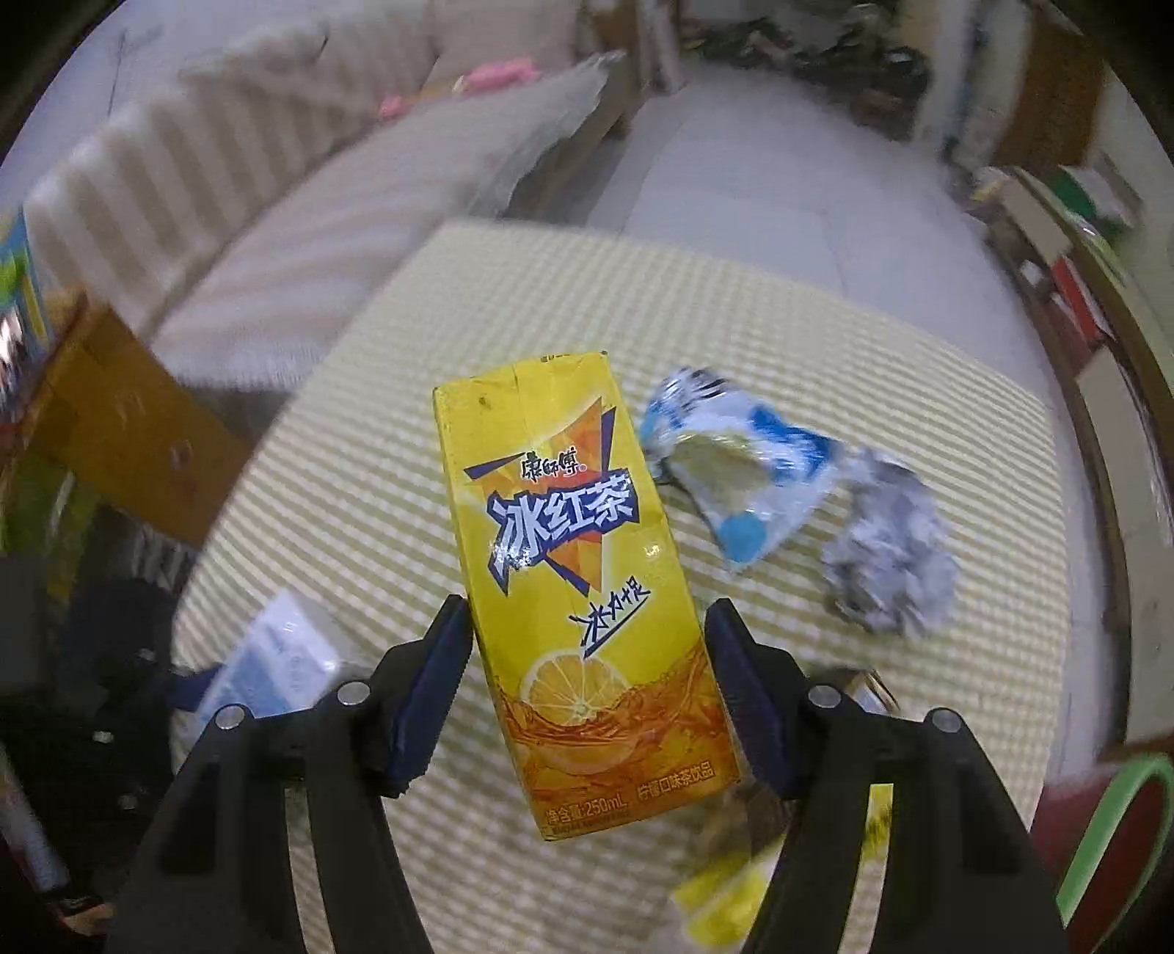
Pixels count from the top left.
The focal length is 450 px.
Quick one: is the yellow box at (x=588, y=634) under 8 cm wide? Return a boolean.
true
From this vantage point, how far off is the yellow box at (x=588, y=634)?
11.2 cm
